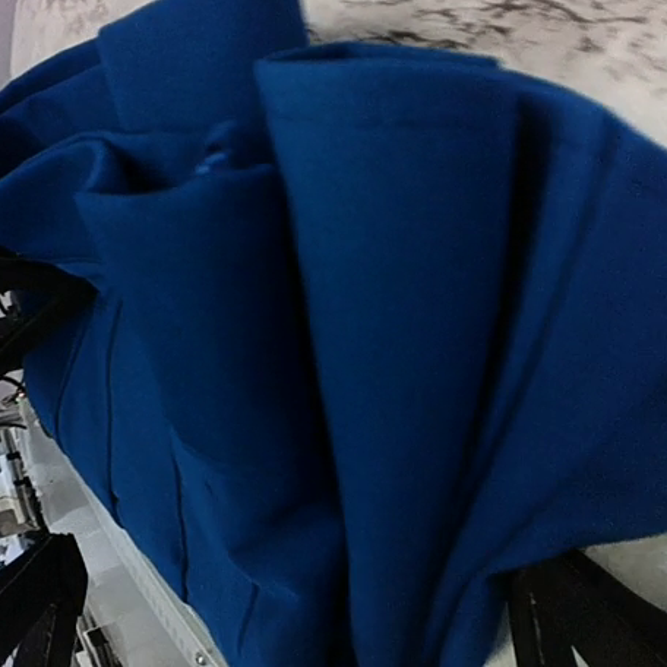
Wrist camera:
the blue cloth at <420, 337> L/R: right
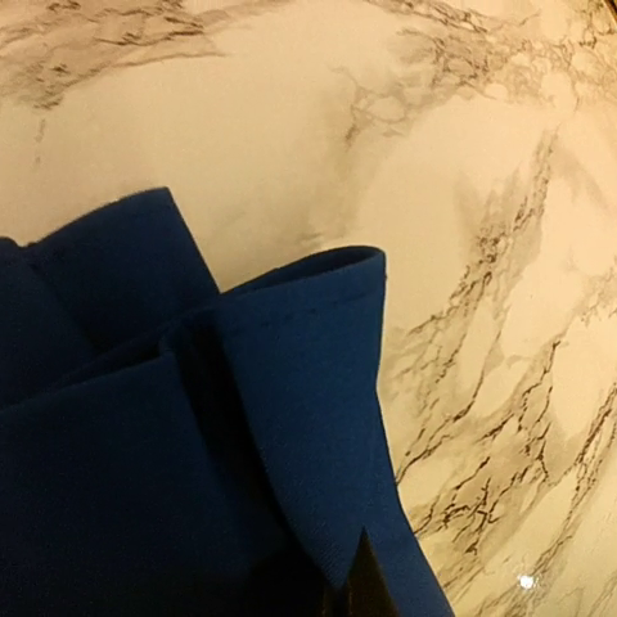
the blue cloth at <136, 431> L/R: left
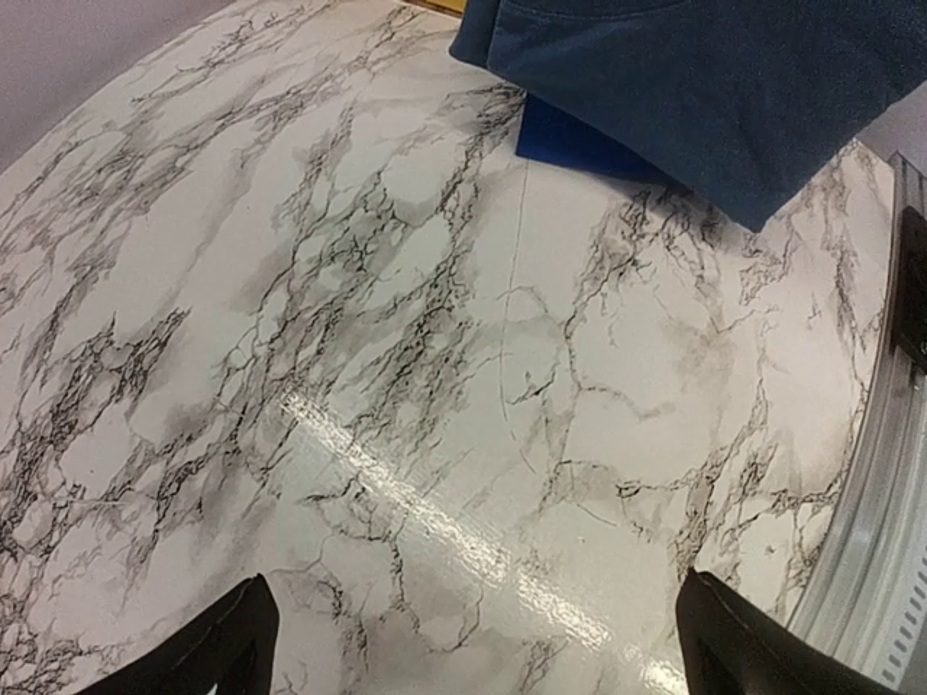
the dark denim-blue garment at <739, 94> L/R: right
